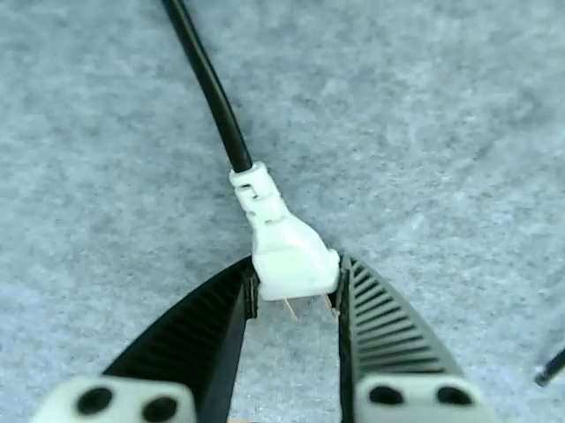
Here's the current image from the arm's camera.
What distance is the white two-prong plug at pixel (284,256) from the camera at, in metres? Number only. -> 0.118
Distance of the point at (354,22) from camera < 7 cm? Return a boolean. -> False
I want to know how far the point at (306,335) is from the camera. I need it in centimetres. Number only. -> 17.0
